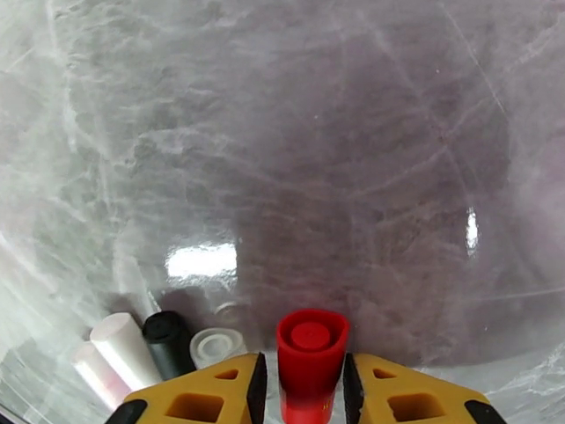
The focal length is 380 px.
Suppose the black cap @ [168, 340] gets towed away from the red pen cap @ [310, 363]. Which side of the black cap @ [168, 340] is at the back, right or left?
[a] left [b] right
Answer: b
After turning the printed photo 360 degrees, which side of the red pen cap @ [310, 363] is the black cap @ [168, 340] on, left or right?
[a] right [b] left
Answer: b
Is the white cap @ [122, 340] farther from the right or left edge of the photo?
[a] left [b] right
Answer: b
